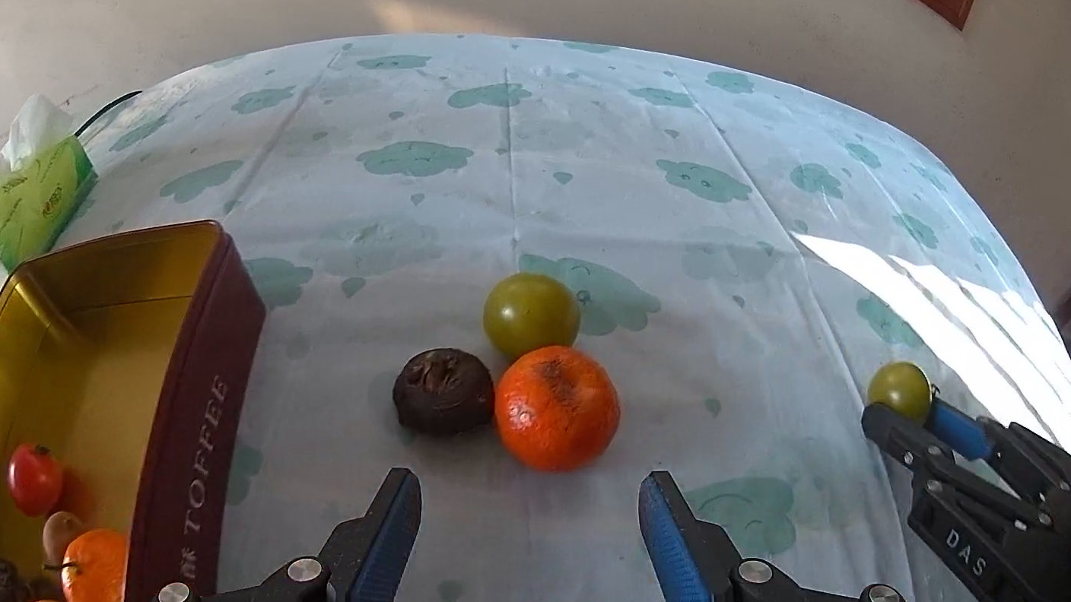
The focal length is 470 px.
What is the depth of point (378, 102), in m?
0.310
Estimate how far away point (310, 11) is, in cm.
50.6
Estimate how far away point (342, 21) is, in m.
0.529
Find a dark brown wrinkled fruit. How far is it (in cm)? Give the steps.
Position in the image: (443, 392)
Edge pixels: (443, 348), (443, 435)
Apparent size = 435 - 348 = 87 px
True size ≈ 3.1 cm
Distance = focal length * true size / apparent size = 470 * 3.1 / 87 = 16.7 cm
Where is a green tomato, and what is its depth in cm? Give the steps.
Position in the image: (527, 310)
Edge pixels: (484, 325), (576, 301)
Apparent size = sqrt((576 - 484)^2 + (325 - 301)^2) = 95 px
True size ≈ 3.6 cm
Distance = focal length * true size / apparent size = 470 * 3.6 / 95 = 17.8 cm
